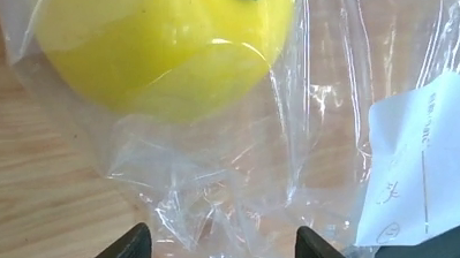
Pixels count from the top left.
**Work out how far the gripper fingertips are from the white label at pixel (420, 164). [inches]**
About 2.8 inches.

